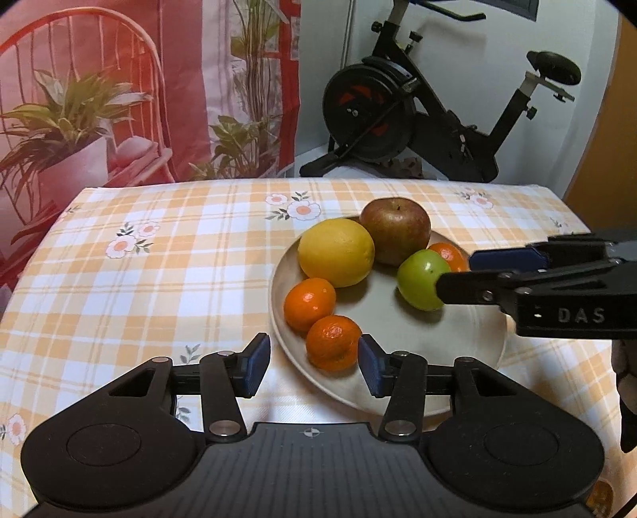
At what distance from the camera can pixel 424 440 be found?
0.186 feet

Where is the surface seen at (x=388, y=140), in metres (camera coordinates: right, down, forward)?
(0.340, -0.577, 1.207)

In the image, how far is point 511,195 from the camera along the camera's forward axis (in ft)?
1.365

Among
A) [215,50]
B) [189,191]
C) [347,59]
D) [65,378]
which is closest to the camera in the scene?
[65,378]

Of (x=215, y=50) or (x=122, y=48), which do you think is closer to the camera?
(x=122, y=48)

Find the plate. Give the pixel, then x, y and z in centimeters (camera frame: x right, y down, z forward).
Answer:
(444, 335), at (11.0, 5.4, 22.5)

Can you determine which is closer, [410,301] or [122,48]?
[410,301]

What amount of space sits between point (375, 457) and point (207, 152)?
73.3 cm

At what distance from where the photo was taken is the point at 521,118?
0.951m

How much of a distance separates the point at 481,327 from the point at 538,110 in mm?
1294

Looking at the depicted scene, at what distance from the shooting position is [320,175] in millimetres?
1357

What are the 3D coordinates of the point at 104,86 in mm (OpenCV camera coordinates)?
(-347, -306, 333)

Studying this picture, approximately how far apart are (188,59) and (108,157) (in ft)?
0.849

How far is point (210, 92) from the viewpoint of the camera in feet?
1.847

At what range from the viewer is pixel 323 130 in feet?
4.923

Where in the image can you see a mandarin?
(333, 343)

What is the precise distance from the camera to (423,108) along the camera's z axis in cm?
107.1

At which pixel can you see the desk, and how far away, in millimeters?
(159, 279), 255 millimeters

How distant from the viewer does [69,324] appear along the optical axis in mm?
207

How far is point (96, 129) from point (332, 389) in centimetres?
52.5
